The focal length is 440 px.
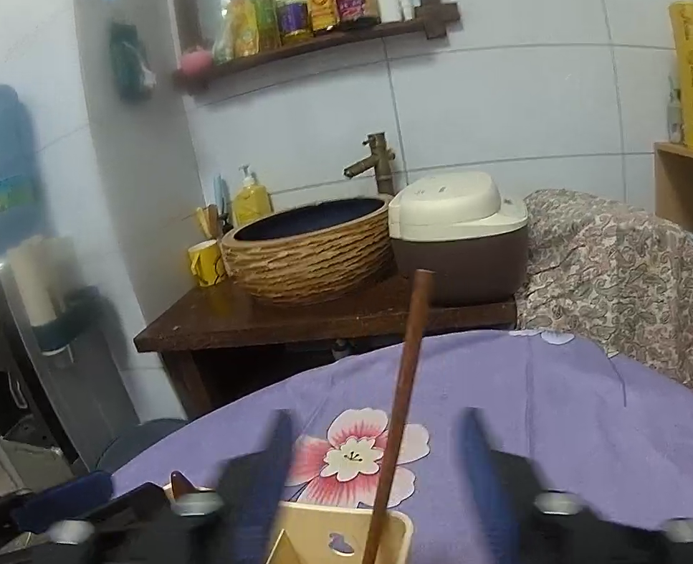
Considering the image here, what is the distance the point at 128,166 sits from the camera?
36.46 inches

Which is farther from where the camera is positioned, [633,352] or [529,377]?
[633,352]

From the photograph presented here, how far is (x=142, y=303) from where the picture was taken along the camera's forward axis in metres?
0.945

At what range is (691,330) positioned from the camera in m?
0.623

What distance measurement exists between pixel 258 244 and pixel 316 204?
1.105 feet

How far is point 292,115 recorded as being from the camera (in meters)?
1.109

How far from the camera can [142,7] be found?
36.84 inches

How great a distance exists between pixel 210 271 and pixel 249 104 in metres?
0.463

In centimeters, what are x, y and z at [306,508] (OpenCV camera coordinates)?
(-2.1, 10.7, 19.0)

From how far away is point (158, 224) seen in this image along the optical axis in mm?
1026

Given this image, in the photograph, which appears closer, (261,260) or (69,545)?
(69,545)

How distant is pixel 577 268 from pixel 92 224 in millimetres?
988

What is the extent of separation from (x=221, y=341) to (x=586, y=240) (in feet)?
2.281

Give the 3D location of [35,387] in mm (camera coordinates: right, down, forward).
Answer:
(-677, 214, 759)

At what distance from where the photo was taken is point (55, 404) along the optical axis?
2.618 ft

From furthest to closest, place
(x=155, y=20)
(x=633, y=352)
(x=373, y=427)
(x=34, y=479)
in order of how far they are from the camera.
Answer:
(x=155, y=20) → (x=34, y=479) → (x=633, y=352) → (x=373, y=427)

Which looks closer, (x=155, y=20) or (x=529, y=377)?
(x=529, y=377)

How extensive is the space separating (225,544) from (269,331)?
73.6 cm

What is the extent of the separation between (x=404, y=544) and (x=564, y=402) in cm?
32.4

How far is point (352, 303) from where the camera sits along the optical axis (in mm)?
801

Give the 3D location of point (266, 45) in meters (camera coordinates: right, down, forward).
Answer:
(-0.205, -0.588, 0.976)

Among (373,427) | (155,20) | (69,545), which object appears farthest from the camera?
(155,20)

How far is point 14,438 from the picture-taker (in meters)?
0.831
